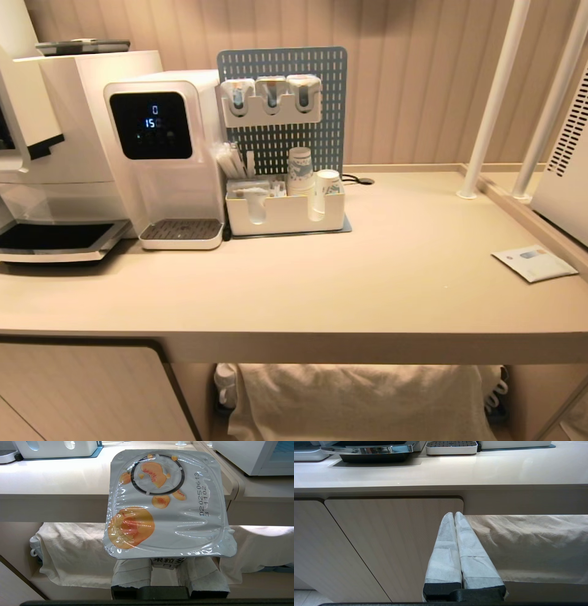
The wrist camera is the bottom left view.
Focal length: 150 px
Prompt: If I'm looking through this camera, how far away is the spot at pixel (278, 516), in centimeters? Just the number.
Response: 40.9

Prompt: If I'm looking through this camera, how far away is the spot at pixel (61, 470), in centimeters? Just the number.
Response: 51.0

Prompt: If I'm looking through this camera, how far away is the spot at pixel (25, 538), in centimeters? Just the number.
Response: 70.3

Prompt: If I'm looking through this camera, how far away is the spot at pixel (34, 536), in centimeters? Just the number.
Response: 71.5

Prompt: If I'm looking through this camera, how far away is the spot at pixel (76, 562), in centimeters? Just the number.
Response: 74.6

Prompt: If I'm looking through this camera, how far away is the spot at pixel (226, 566), in centimeters? Just the number.
Response: 73.1

Prompt: The spot at pixel (89, 536) — depth, in centimeters? Just the number.
Response: 71.3

Prompt: Tell me the distance between the spot at pixel (25, 538) and the spot at pixel (76, 562). Give it in centimeters. Just the number.
Response: 26.4

